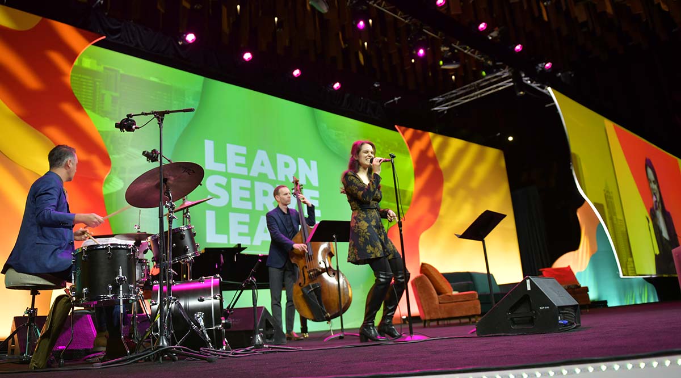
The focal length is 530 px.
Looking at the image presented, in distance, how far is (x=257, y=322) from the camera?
4312 millimetres

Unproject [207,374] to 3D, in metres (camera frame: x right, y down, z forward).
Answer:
(-0.56, 0.78, 2.24)

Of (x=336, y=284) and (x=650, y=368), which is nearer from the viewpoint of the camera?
(x=650, y=368)

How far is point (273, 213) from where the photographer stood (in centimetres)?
594

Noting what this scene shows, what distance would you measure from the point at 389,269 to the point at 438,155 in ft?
22.4

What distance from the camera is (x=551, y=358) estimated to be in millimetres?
1772

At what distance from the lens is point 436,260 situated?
9.70 m

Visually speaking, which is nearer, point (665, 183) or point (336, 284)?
point (336, 284)

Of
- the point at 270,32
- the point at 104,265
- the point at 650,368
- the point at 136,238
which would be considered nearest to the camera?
the point at 650,368

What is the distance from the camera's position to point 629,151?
31.7 ft

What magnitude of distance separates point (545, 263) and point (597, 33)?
5462 mm

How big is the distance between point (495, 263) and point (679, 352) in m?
9.54

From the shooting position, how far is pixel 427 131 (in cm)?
1038

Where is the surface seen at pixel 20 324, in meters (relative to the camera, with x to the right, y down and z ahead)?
(-2.53, 1.08, 4.22)

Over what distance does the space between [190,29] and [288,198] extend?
9.72 ft

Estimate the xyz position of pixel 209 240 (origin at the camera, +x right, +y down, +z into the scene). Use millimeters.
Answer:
(-1660, 649, 6734)

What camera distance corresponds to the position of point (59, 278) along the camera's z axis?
354 centimetres

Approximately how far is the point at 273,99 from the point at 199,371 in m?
5.96

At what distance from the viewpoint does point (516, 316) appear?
354 cm

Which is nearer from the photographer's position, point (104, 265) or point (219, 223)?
point (104, 265)

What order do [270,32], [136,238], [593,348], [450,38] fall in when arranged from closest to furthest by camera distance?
[593,348] < [136,238] < [270,32] < [450,38]

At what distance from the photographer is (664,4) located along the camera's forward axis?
21.2 ft

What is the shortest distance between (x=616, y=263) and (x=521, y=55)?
5.01m
